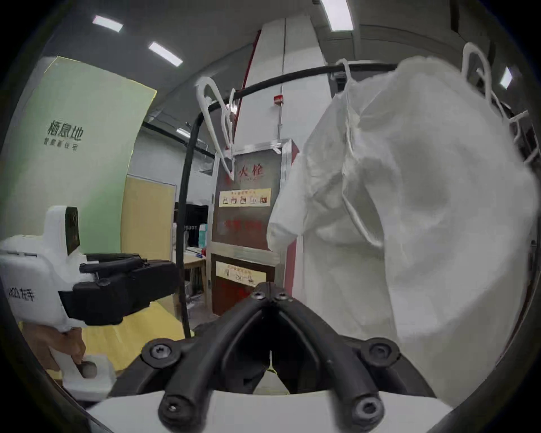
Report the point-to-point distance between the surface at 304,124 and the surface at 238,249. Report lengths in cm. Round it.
115
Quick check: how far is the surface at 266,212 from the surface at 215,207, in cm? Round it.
46
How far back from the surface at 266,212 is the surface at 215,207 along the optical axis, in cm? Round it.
20
